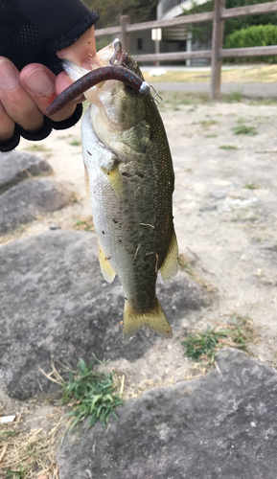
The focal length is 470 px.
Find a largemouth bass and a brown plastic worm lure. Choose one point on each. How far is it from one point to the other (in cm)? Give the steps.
Largemouth bass: pixel (129, 190), depth ≈ 33.5 cm
Brown plastic worm lure: pixel (94, 81), depth ≈ 27.4 cm
Gap in the image plane ≈ 6.0 cm
Depth gap = 33.5 − 27.4 = 6.1 cm
Straight-line distance = √(gap in the image plane² + depth gap²) = √(6.0² + 6.1²) = 8.6 cm
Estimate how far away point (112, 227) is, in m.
0.351
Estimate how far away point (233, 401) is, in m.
0.466
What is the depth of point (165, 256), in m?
0.377
